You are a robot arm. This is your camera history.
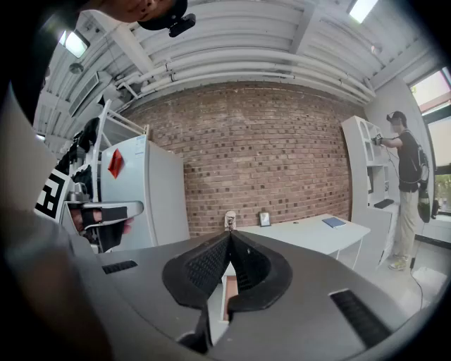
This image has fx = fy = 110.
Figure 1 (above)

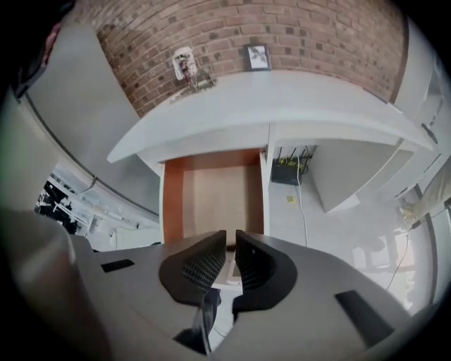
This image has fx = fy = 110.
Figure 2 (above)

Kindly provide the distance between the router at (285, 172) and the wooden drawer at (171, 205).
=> 81.9 cm.
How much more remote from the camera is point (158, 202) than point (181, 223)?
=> 33.8 cm.
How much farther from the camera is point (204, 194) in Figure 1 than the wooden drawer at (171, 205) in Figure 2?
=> 76.4 cm.
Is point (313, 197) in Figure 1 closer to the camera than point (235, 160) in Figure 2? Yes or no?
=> No.
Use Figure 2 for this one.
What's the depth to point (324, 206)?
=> 63.9 cm.
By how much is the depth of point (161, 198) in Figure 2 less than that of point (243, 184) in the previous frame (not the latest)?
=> 78.2 cm.
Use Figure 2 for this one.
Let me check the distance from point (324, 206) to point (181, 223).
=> 93.9 cm.
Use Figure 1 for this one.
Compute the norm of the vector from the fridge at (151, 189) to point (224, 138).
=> 82.9 cm.
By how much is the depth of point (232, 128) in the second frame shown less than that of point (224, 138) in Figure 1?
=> 90.8 cm.
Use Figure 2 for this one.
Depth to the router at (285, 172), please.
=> 80.8 cm.
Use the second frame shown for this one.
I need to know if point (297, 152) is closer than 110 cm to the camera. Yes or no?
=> Yes.
